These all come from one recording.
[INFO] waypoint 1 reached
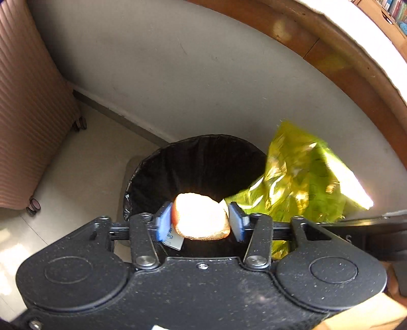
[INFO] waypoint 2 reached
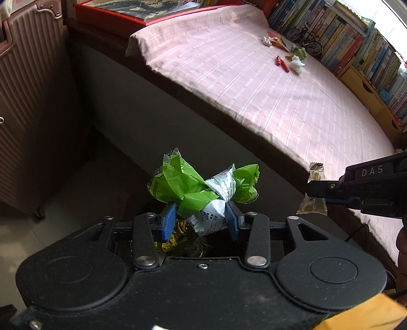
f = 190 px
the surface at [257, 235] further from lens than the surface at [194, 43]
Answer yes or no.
No

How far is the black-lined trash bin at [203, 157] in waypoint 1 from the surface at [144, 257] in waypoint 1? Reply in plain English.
approx 31.0 centimeters

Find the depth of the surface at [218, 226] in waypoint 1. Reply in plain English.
The depth is 12.5 centimeters.

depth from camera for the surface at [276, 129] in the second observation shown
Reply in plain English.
29.2 centimeters from the camera.

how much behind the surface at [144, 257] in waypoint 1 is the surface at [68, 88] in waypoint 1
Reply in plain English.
Depth difference is 42.7 centimeters.

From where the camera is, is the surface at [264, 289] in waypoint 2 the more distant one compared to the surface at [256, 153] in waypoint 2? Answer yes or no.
No

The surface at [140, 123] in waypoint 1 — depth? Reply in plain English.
62.4 centimeters, roughly.

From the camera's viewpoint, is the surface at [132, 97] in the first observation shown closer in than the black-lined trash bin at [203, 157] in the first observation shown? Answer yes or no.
No

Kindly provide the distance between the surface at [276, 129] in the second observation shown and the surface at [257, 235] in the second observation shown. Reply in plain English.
25.0 centimeters

